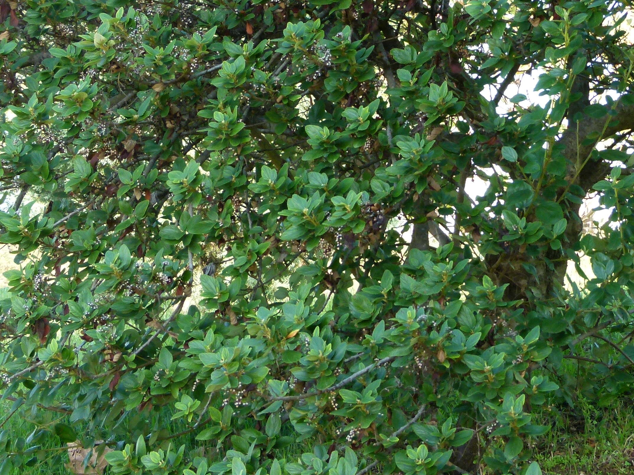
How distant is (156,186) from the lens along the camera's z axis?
3269 millimetres

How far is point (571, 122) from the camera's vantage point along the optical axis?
3.57 m

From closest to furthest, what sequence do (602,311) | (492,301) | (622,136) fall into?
1. (492,301)
2. (602,311)
3. (622,136)

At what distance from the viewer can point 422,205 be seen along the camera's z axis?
9.87 ft

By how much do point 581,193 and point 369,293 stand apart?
0.92 meters

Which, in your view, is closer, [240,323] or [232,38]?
[240,323]

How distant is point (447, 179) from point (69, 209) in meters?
1.32

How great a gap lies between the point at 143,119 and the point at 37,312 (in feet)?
2.42

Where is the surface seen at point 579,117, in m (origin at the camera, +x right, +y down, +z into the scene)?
(1.05, -0.48, 3.56)

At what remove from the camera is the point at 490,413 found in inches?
107

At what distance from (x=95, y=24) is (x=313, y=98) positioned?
107cm

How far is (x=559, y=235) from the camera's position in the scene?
2.82 m

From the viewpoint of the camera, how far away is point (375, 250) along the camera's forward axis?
3.03 meters

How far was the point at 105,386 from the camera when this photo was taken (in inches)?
116

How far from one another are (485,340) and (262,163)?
1.08 m

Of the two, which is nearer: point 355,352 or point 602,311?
point 355,352

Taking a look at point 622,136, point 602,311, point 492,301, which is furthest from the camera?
point 622,136

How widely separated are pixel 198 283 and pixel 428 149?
40.4 inches

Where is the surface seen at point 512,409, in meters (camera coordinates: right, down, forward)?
(0.51, 0.45, 2.39)

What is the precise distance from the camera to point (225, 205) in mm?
2993

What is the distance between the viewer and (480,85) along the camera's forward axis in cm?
315

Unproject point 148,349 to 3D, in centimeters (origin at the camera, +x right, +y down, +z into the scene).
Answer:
(-53, 36, 306)
